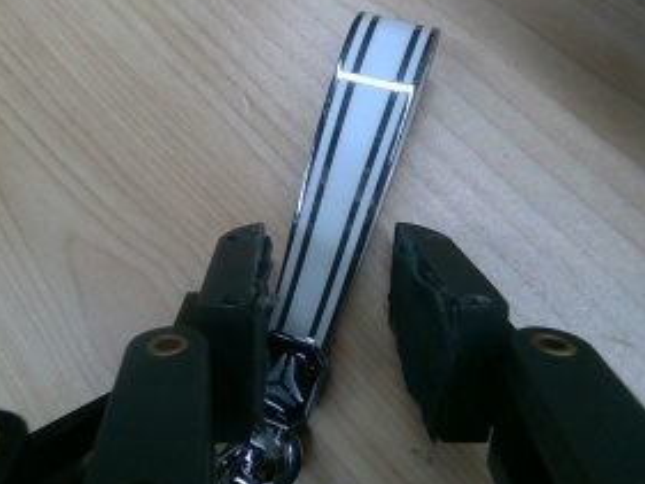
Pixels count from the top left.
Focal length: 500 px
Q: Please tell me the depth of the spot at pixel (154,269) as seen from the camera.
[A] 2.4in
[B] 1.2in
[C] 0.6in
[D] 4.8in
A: [D] 4.8in
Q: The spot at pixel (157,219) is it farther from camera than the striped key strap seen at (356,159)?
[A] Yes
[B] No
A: [A] Yes
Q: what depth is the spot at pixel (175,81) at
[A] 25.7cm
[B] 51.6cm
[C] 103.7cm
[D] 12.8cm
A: [D] 12.8cm
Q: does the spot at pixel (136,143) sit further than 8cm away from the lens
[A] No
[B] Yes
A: [B] Yes
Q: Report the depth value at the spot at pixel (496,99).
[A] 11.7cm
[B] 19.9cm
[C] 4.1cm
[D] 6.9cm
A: [A] 11.7cm
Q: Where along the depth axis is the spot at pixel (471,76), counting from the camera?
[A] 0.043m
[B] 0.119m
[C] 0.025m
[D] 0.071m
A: [B] 0.119m
